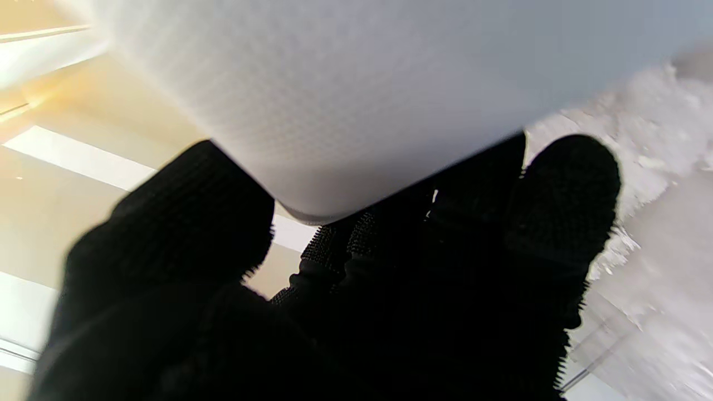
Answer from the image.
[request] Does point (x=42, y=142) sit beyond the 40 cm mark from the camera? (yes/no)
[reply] Yes
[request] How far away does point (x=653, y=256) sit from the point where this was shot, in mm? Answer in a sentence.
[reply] Point (x=653, y=256) lies at roughly 209 mm from the camera.
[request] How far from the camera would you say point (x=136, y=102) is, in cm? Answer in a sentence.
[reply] Along the camera's viewing axis, point (x=136, y=102) is 54.2 cm out.
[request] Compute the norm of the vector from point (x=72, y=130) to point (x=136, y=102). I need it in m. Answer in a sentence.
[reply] A straight line from point (x=72, y=130) to point (x=136, y=102) would be 0.115 m long.
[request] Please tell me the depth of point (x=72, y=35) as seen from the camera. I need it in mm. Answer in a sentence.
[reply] Point (x=72, y=35) lies at roughly 541 mm from the camera.
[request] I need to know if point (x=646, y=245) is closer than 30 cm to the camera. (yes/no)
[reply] Yes
